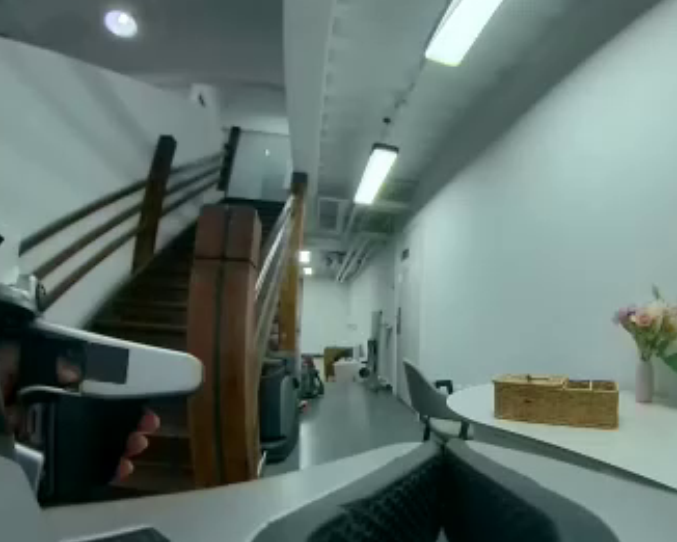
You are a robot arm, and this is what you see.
How much farther from the viewer is the surface at [387, 322] than the surface at [580, 138]? Measure in cm. Format: JSON
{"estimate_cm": 326}
How much farther from the viewer is the surface at [601, 63] than the box seen at [555, 401]? Measure in cm. Format: JSON
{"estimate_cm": 32}
How much farther from the viewer is the surface at [424, 173] than the surface at [619, 368]? Measure in cm. Format: JSON
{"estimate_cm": 247}
How much farther from the viewer is the surface at [376, 399] than the surface at [432, 181]? Measure in cm. Format: JSON
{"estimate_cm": 70}
